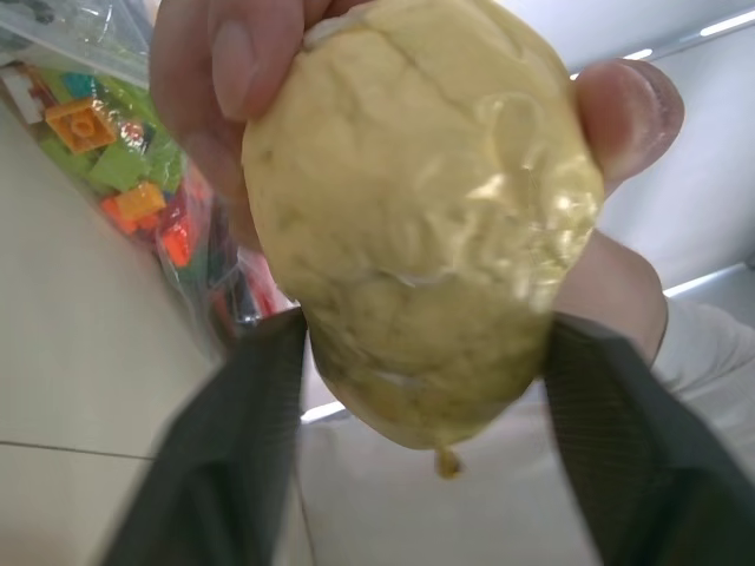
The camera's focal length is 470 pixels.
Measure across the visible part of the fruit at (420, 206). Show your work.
Physical size ≈ 7.2 cm
Edges: (317, 365), (534, 32)
Size in pixels = √((534 − 317)² + (365 − 32)²) = 397 px
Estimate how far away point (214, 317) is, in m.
0.482
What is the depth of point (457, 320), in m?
0.076
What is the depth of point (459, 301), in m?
0.074
